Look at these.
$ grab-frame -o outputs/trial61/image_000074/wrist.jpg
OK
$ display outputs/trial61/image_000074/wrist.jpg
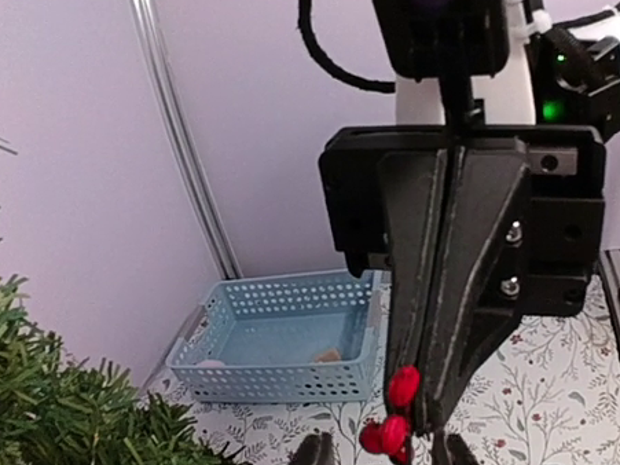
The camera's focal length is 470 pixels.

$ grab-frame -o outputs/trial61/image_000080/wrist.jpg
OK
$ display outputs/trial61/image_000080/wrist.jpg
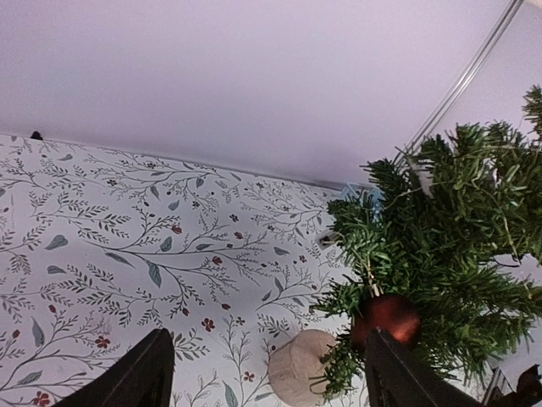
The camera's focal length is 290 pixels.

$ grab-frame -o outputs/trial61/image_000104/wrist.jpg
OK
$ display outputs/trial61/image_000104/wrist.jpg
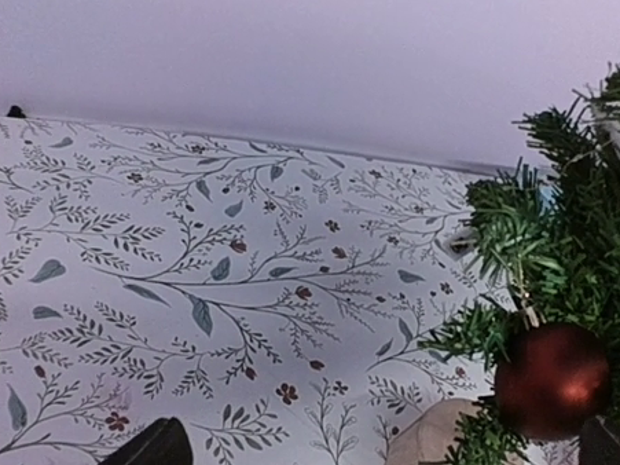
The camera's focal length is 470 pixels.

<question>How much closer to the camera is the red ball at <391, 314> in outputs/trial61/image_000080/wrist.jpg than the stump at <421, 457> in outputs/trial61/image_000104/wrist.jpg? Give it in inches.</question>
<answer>4.9 in.</answer>
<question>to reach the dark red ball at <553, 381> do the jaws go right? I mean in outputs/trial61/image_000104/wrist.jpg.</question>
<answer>Yes.</answer>
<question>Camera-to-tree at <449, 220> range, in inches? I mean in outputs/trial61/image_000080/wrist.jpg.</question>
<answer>Approx. 6.5 in.</answer>
